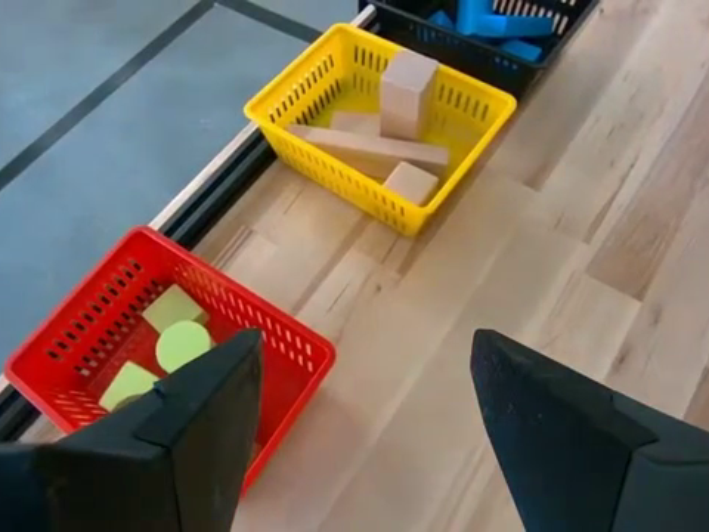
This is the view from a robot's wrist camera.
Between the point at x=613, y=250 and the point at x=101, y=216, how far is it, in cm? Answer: They're about 133.0cm apart.
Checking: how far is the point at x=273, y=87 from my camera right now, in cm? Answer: I'd say 33.8cm.
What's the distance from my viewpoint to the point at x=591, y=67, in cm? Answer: Looks like 40.8cm.
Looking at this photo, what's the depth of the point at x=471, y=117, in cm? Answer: Roughly 34.6cm from the viewpoint.
